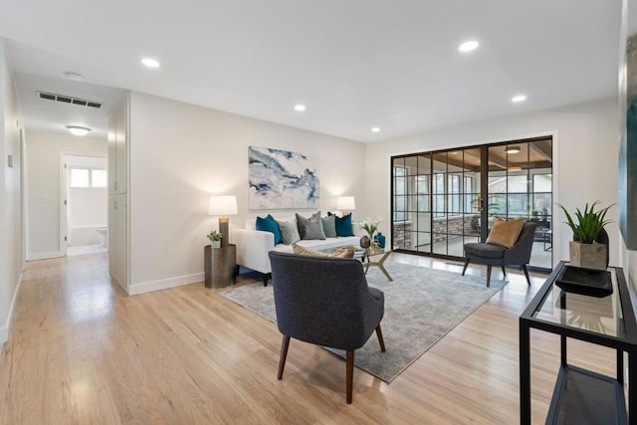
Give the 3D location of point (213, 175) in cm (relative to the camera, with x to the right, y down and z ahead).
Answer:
(-151, -53, 414)

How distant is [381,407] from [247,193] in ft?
11.7

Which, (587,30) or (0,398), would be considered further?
(587,30)

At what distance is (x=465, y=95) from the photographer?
3629 mm

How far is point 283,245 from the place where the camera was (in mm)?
4238

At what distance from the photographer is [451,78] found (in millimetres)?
3111

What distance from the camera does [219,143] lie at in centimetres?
419

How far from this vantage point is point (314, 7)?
1969 millimetres

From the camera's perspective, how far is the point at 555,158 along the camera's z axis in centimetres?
413

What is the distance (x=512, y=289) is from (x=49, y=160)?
8.08m

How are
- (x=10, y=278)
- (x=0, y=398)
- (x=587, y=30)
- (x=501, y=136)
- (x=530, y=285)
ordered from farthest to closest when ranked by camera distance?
(x=501, y=136)
(x=530, y=285)
(x=10, y=278)
(x=587, y=30)
(x=0, y=398)

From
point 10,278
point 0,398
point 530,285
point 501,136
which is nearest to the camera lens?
point 0,398

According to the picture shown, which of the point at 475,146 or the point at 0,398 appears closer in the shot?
the point at 0,398

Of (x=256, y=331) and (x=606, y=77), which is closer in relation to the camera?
(x=256, y=331)

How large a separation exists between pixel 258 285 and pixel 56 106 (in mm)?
3726

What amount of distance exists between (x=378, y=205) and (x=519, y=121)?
2894mm

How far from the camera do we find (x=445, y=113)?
4.43 meters

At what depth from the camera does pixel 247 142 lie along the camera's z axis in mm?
4512

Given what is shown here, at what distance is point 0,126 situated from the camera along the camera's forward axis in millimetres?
2334

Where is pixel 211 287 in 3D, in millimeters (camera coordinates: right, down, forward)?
(-1371, 956, 3699)

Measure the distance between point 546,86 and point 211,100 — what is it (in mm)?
4054

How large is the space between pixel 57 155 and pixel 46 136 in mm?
375

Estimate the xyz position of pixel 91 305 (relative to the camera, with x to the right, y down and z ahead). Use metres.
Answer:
(-2.46, 1.00, 3.12)
